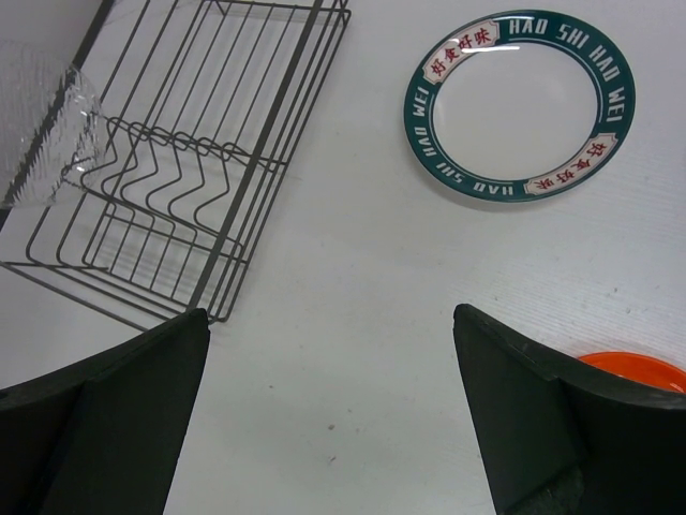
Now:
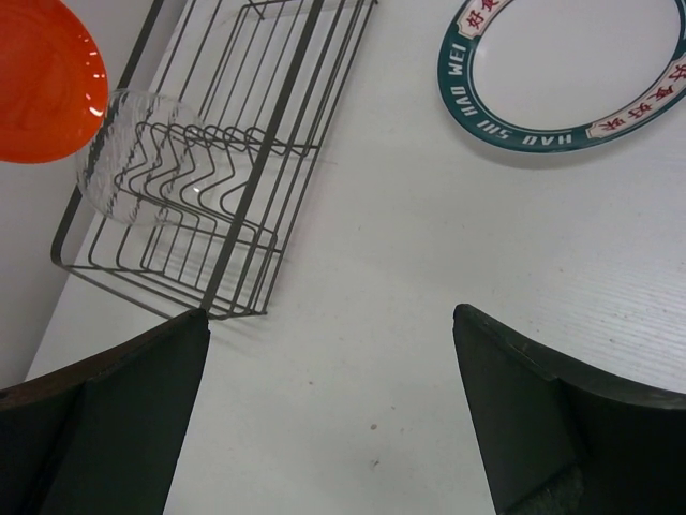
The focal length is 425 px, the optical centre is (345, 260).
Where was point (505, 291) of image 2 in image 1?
[451, 313]
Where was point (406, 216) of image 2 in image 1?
[367, 238]
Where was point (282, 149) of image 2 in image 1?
[244, 156]
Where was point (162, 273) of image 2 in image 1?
[108, 270]
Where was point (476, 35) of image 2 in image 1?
[438, 82]
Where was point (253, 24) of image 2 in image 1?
[216, 20]
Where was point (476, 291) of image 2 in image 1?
[427, 311]
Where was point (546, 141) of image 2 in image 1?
[492, 189]
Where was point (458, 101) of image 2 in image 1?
[420, 141]
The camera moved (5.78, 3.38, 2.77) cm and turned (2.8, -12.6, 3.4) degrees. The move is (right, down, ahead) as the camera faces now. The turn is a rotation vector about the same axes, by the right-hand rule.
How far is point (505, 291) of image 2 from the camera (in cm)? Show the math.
In image 1: (451, 313)
Lens distortion: small
Without the rotation = (451, 313) rotated by (-2.8, 12.6, -3.4) degrees = (563, 330)
Parallax in x = 563 - 505 = 58 px
Pixels from centre = 563 - 345 = 218 px
Depth = (focal length * move right - pixels from centre * move ahead) / parallax = (425 * 5.78 - 218 * 2.77) / 58 = (2456.5 - 603.86) / 58 = 1852.64 / 58 = 31.9 cm
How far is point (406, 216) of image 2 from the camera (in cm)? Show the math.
In image 1: (367, 238)
Lens distortion: small
Without the rotation = (367, 238) rotated by (-2.8, 12.6, -3.4) degrees = (462, 254)
Parallax in x = 462 - 406 = 56 px
Pixels from centre = 462 - 345 = 117 px
Depth = (focal length * move right - pixels from centre * move ahead) / parallax = (425 * 5.78 - 117 * 2.77) / 56 = (2456.5 - 324.09) / 56 = 2132.41 / 56 = 38.1 cm
